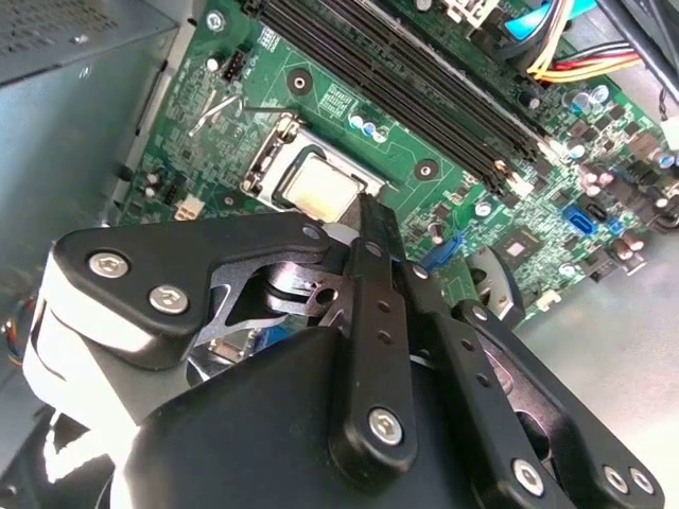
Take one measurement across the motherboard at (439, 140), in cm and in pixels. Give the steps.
True size ≈ 24.8 cm
Endpoints: (174, 77), (670, 196)
Size in pixels = sqrt((670 - 174)^2 + (196 - 77)^2) = 510 px
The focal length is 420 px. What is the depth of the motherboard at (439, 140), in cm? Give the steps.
Distance from the camera = focal length * true size / size in pixels = 420 * 24.8 / 510 = 20.4 cm
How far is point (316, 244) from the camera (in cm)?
11.7
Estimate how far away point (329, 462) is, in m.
0.064
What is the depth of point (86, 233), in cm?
7.8
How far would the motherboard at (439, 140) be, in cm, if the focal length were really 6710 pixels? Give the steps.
Distance from the camera = focal length * true size / size in pixels = 6710 * 24.8 / 510 = 326.3 cm
